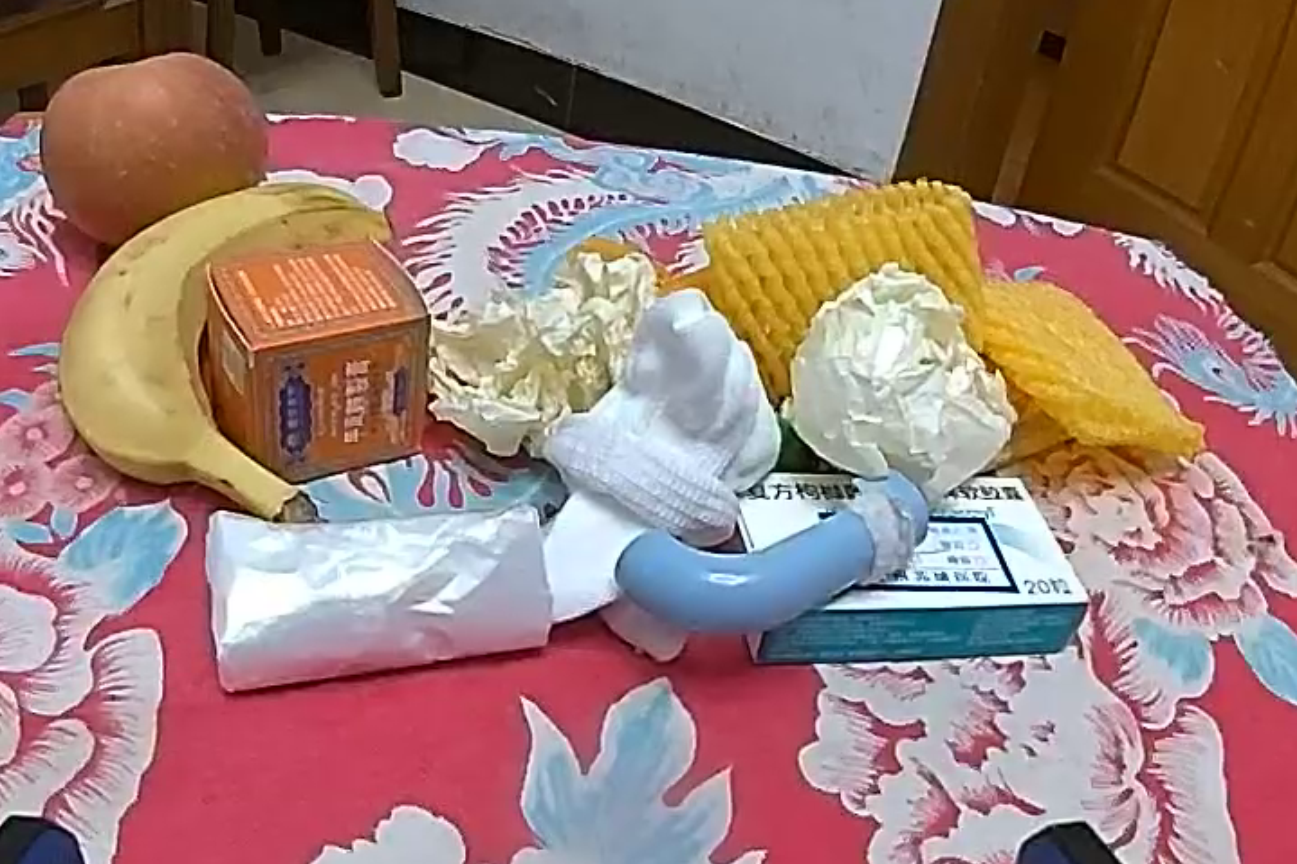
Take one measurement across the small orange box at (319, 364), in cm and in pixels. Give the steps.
Physical span ≈ 6.3 cm
Edges: (283, 244), (351, 470)
Apparent span = √((351 − 283)² + (470 − 244)²) = 236 px
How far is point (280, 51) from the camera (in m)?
2.039
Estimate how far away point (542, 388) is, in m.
0.282
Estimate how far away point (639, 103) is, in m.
1.740
